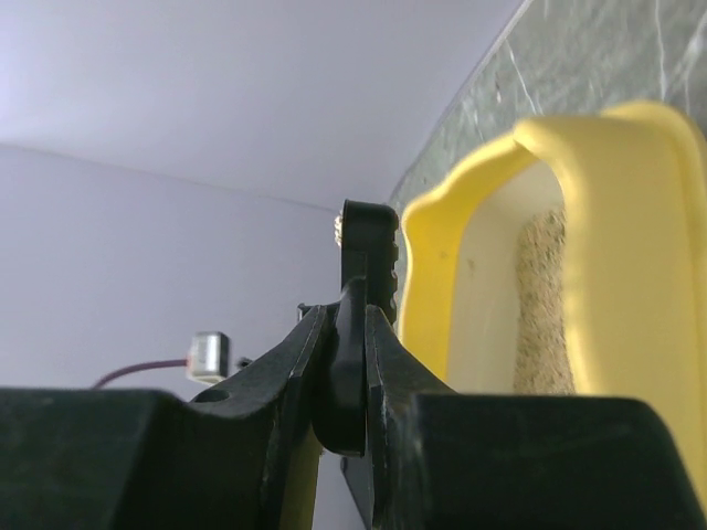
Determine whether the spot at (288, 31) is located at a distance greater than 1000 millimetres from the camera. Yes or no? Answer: no
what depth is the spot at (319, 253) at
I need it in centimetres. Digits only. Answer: 105.3
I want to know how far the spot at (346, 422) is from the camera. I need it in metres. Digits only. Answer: 0.104
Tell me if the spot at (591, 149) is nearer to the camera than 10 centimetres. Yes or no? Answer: no
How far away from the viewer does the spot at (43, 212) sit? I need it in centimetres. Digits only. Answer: 86.0
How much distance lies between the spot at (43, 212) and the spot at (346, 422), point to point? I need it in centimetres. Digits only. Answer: 99.8
